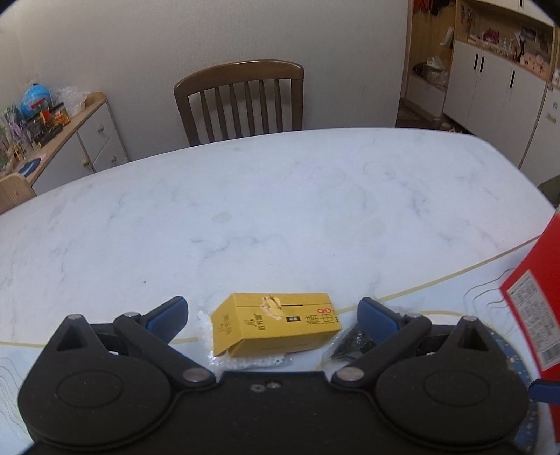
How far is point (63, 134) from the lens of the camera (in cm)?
52.2

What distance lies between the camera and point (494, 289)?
0.189 metres

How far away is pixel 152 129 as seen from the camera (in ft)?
2.995

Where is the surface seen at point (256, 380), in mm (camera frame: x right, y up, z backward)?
(-5, -35, -57)

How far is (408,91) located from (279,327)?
123.01 inches

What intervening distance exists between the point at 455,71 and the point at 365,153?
7.615 ft

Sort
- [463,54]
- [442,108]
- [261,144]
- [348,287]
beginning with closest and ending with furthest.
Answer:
1. [348,287]
2. [261,144]
3. [463,54]
4. [442,108]

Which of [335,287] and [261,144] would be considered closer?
[335,287]

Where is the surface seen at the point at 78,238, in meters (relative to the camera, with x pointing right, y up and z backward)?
(-0.256, 0.000, -0.270)

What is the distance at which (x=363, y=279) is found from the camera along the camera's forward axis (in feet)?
0.707

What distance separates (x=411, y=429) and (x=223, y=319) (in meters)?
0.126

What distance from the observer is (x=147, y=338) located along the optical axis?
7.6cm

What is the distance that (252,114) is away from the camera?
890mm

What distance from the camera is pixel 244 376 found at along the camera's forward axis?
0.193 feet

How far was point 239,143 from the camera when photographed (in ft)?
1.241

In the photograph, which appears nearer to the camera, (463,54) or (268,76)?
(268,76)

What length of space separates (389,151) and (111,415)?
16.06 inches

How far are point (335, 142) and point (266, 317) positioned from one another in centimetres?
30.6

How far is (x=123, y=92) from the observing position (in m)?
0.760

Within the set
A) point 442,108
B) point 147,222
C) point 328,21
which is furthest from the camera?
point 442,108

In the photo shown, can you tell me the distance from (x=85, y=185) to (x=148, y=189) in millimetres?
154

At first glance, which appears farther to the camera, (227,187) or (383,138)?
(383,138)

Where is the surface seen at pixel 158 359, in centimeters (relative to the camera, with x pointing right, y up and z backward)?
(-3.4, -3.5, -6.5)
